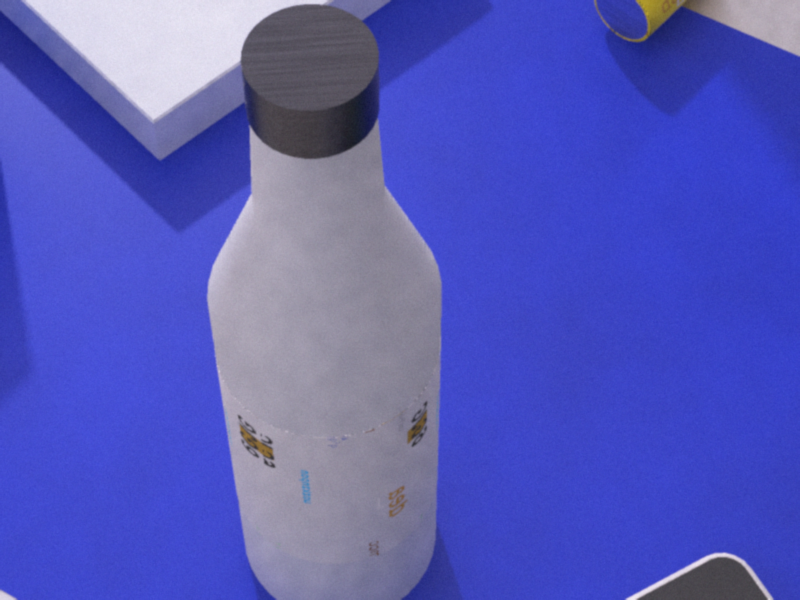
The camera is separated from pixel 148,73 by 69.9 cm.
Measured from the camera, the bottle at 326,327 is 48.3 cm away.
Measured from the camera, the farther of pixel 220,443 and pixel 339,454 is pixel 220,443.
